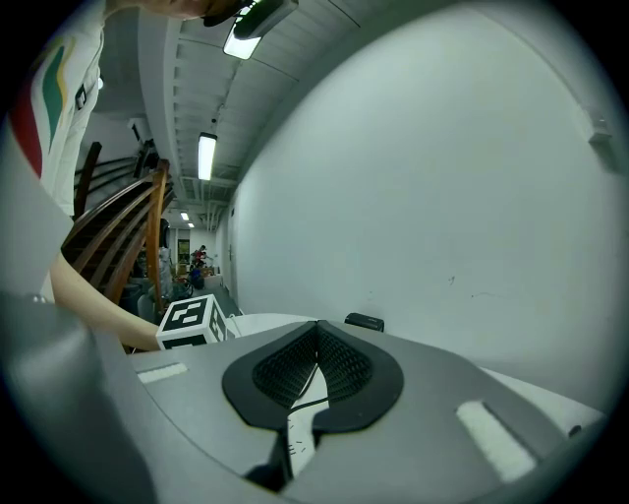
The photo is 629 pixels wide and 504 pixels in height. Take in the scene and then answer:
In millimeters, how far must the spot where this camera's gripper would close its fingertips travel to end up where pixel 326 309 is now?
573

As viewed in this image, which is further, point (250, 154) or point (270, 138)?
point (250, 154)

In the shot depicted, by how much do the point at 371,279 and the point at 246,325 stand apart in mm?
501

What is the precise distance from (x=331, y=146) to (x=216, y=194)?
4.186m

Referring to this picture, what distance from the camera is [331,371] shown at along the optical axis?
0.281 ft

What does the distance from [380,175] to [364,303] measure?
441 millimetres

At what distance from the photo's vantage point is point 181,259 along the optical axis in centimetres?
403.9

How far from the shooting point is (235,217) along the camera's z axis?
2.616 m

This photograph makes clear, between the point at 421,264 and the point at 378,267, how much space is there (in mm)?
132

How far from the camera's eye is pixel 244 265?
194.1 cm

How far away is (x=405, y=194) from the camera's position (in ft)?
1.255

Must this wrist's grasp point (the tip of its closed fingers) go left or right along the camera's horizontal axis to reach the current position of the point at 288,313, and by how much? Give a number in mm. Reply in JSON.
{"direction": "left", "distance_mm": 175}

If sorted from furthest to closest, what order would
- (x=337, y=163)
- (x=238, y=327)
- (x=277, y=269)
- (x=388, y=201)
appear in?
(x=277, y=269), (x=337, y=163), (x=238, y=327), (x=388, y=201)

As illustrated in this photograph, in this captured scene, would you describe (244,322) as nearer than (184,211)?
Yes

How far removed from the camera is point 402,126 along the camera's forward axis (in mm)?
359

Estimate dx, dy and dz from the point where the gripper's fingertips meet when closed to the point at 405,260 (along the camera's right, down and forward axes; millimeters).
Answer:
(262, -25, 283)

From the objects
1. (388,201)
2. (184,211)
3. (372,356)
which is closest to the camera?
(372,356)

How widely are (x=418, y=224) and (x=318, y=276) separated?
460 millimetres

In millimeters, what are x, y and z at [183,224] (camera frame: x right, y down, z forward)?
(-4504, -864, 4001)

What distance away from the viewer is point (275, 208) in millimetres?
1093

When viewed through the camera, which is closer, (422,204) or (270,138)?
(422,204)

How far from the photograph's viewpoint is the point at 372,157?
457 millimetres

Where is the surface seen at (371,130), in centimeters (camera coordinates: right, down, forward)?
(20.5, -45.2, 45.1)

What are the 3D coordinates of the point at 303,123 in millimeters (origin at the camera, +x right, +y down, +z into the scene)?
(-88, -846, 812)

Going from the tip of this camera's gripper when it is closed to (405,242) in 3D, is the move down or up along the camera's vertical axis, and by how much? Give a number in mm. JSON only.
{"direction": "up", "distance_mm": 75}

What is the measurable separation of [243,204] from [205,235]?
142.27 inches

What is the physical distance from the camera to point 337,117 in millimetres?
576
